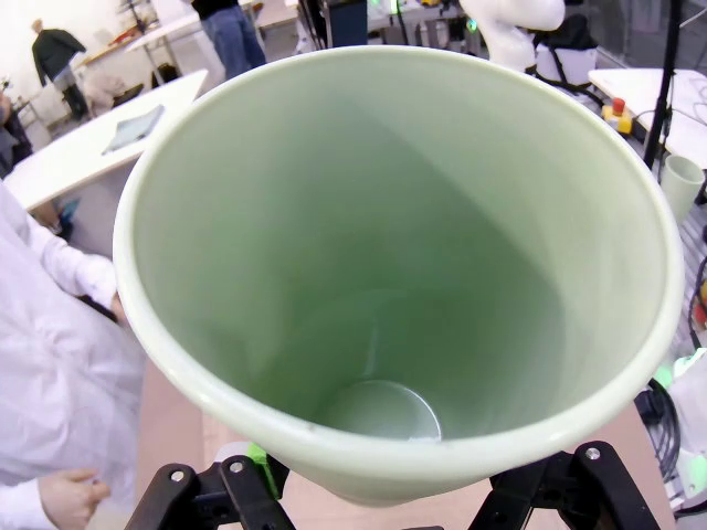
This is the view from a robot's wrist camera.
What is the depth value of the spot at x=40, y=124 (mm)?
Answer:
around 3341 millimetres
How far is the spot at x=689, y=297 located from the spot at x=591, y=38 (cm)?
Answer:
around 225 centimetres
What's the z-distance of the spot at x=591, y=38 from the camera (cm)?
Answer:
around 190 centimetres
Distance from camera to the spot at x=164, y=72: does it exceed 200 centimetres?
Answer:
yes
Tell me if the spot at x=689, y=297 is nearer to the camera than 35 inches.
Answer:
yes
